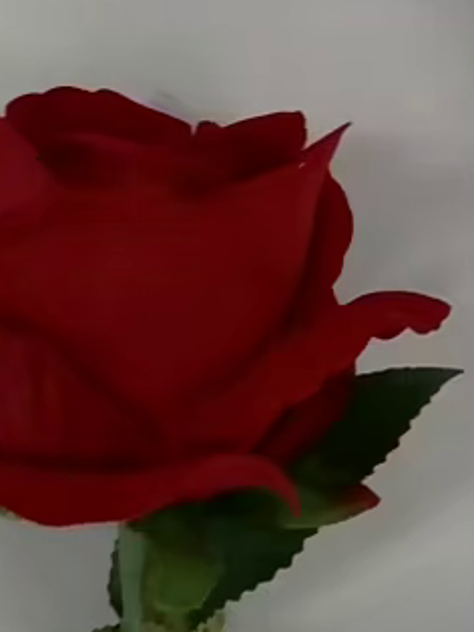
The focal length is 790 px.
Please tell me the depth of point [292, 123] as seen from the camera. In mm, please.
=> 150 mm
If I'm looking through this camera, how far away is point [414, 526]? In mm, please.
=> 162 mm
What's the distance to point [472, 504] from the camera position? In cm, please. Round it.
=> 16 cm
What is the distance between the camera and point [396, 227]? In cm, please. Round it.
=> 15 cm
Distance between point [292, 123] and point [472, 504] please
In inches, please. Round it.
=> 3 in
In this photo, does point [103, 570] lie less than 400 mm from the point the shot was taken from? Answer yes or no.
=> yes
